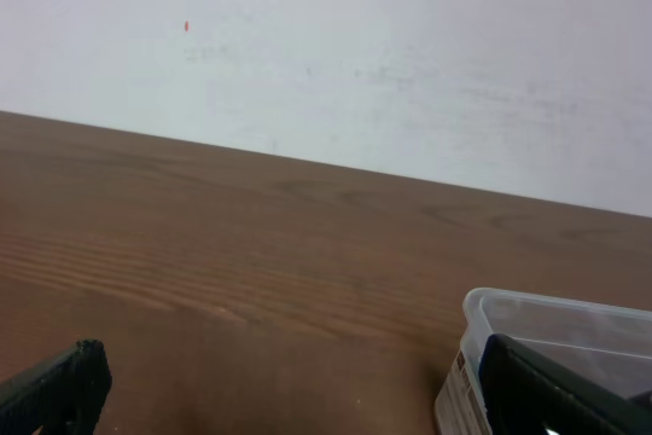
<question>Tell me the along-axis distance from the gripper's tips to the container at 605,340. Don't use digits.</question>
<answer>Five inches</answer>
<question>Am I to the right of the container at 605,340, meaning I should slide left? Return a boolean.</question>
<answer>False</answer>
